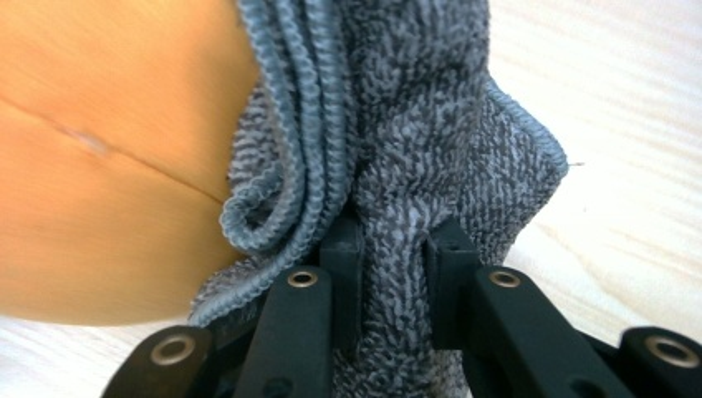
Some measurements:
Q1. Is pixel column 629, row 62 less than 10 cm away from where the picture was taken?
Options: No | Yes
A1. No

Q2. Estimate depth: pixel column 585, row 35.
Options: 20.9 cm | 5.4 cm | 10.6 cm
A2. 20.9 cm

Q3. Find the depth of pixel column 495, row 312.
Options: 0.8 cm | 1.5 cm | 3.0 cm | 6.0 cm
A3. 6.0 cm

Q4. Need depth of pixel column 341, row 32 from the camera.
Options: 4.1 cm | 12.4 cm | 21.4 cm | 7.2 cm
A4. 7.2 cm

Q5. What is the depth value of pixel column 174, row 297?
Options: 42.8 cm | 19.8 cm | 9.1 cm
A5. 9.1 cm

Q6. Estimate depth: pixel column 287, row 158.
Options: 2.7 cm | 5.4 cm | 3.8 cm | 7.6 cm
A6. 7.6 cm

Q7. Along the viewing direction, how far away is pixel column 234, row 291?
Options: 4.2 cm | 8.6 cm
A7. 8.6 cm

